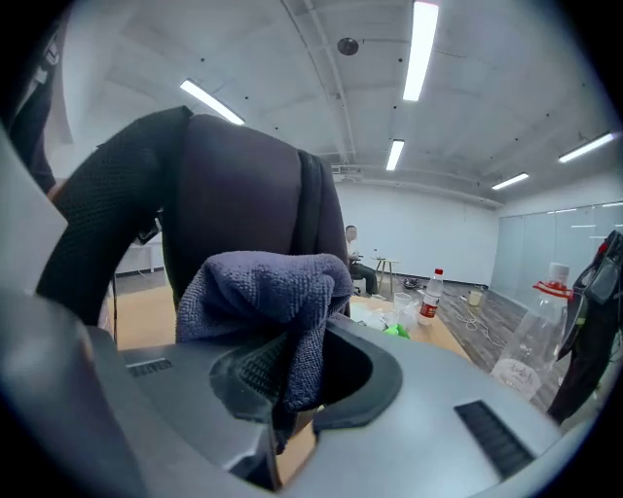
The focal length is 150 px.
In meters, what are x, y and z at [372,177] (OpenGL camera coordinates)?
(1.904, 2.078, -3.982)

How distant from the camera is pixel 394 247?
405.8 cm

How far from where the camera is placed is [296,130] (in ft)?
9.72

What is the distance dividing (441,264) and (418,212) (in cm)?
171.6

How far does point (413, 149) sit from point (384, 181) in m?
1.24

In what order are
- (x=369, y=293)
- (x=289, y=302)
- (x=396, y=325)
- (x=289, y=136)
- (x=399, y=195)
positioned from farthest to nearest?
(x=399, y=195) → (x=289, y=136) → (x=369, y=293) → (x=396, y=325) → (x=289, y=302)

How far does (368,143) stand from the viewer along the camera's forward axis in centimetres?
325.9

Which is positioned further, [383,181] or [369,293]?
[383,181]

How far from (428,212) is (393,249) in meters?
1.57

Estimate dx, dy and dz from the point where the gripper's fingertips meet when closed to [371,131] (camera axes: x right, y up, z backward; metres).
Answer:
(1.490, 2.784, -2.711)

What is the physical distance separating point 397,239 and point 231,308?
4782 mm

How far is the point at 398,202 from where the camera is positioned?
156.18 inches

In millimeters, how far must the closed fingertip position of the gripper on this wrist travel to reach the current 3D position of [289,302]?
30

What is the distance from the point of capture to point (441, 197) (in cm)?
343.8

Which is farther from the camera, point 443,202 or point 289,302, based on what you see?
point 443,202

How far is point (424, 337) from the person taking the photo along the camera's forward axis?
1.276 ft

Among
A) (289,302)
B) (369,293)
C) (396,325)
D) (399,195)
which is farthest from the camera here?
(399,195)

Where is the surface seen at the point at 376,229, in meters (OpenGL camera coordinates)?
(2.059, 0.539, -4.252)

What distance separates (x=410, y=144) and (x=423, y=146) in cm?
39.5

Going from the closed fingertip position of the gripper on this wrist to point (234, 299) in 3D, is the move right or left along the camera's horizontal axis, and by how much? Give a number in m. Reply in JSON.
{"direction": "left", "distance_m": 0.038}

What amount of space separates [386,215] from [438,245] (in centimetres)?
183.0

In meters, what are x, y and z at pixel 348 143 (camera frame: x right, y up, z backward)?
(1.014, 2.678, -3.294)

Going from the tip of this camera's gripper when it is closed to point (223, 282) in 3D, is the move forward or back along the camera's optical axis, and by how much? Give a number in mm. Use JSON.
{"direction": "back", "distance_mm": 29}

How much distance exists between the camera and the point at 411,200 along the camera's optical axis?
381.7 cm

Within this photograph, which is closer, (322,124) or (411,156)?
(322,124)

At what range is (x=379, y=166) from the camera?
358.6 cm

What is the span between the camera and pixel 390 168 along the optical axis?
2.96m
